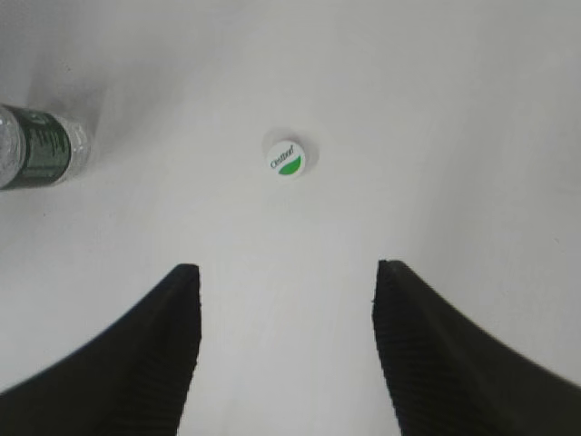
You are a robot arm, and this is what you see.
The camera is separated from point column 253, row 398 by 36.3 cm.
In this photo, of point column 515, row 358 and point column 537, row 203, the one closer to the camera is point column 515, row 358.
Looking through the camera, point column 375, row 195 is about 34.1 cm away.
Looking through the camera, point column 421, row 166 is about 33.6 cm away.
